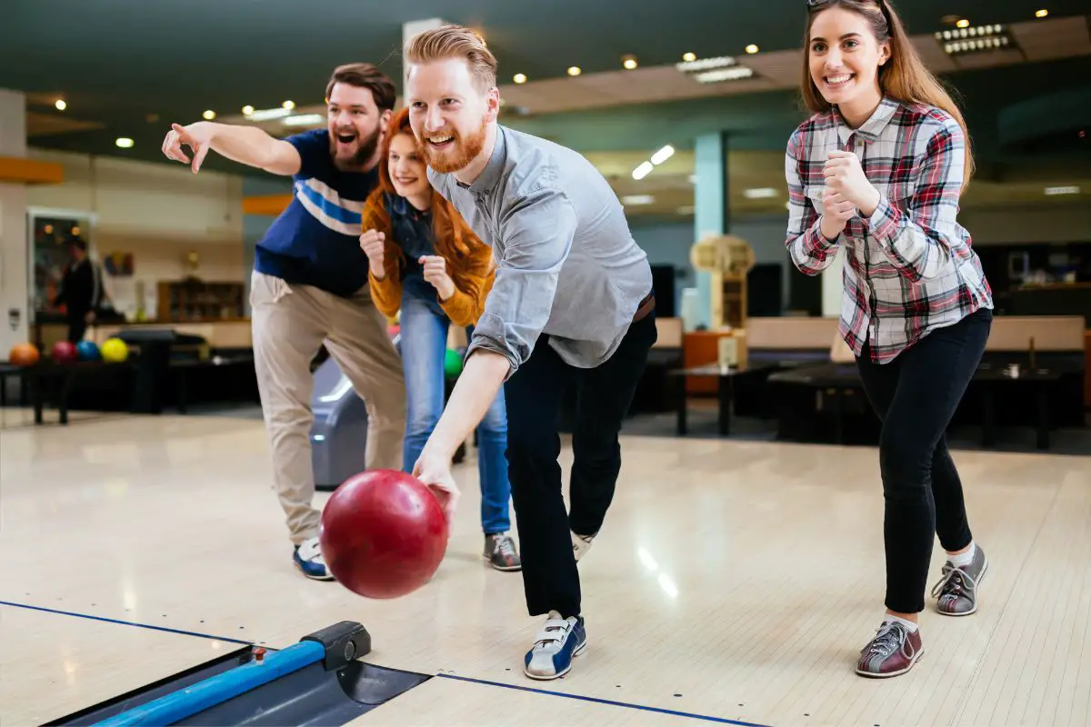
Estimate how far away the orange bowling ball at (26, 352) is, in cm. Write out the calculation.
Edges: (9, 354), (39, 354)
True size ≈ 22.5 cm
Apparent size = 39 - 9 = 30 px
Focal length ≈ 1050 px
Depth = focal length * true size / apparent size = 1050 * 22.5 / 30 = 787.5 cm
